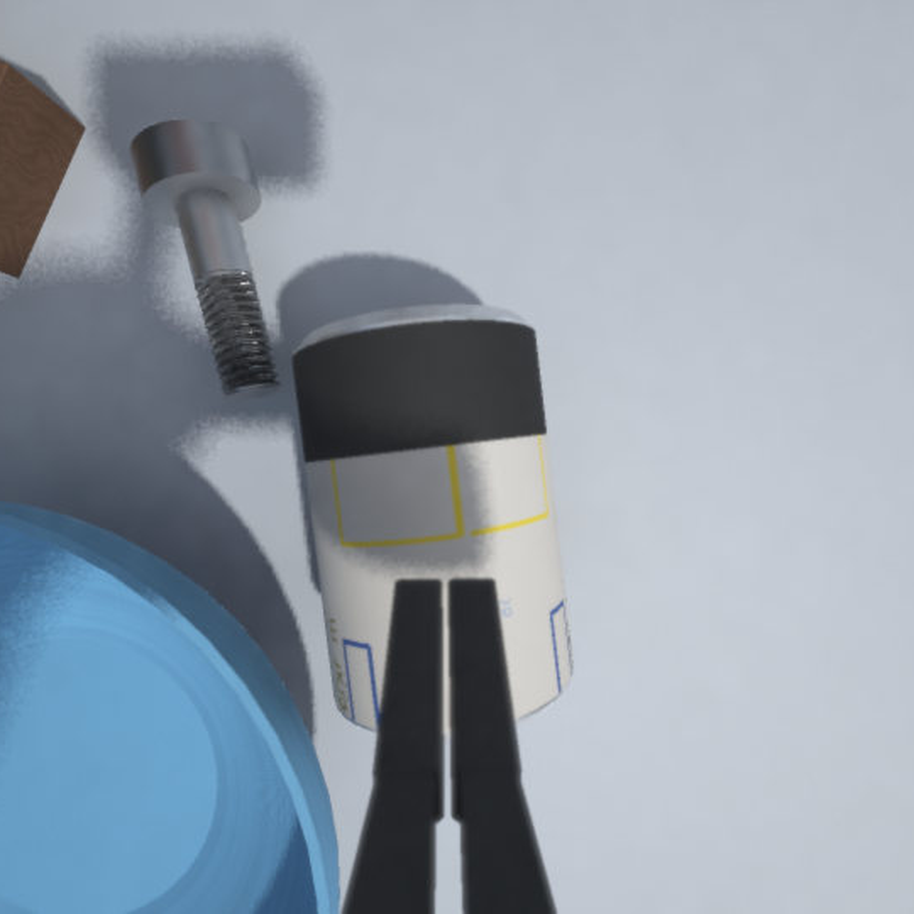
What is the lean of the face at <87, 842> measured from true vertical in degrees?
90 deg

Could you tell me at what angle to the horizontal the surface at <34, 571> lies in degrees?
32 deg

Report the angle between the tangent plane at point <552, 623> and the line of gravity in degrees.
35 deg

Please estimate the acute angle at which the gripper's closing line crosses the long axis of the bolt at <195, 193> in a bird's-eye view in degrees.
77 deg

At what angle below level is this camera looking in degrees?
88 deg

